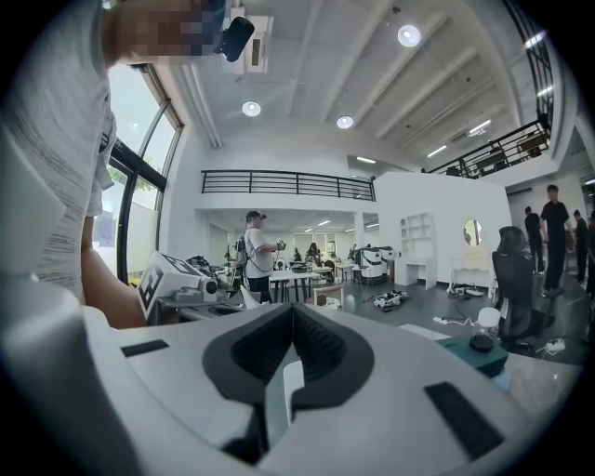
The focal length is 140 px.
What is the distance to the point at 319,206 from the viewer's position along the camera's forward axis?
4370 mm

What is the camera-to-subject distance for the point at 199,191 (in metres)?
3.697

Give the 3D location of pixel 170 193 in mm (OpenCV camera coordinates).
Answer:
(-2792, -891, 2442)

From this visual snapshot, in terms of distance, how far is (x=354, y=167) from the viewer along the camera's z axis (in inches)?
211.67

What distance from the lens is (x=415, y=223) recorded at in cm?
308.9

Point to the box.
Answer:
(479,354)

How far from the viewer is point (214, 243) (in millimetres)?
5040

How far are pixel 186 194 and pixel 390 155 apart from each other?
7.961 meters

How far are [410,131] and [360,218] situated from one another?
4.723 metres

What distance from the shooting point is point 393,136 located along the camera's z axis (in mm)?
4730

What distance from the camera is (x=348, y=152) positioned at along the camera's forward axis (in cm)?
493.8

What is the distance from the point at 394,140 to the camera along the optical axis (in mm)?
4983

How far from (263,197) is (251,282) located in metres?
2.887

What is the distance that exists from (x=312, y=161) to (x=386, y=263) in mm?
4148

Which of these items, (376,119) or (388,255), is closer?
(388,255)

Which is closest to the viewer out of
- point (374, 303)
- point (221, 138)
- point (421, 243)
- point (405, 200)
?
point (374, 303)

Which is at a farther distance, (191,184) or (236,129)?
(236,129)

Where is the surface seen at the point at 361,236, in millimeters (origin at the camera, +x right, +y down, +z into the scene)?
(2311, 102, 4665)
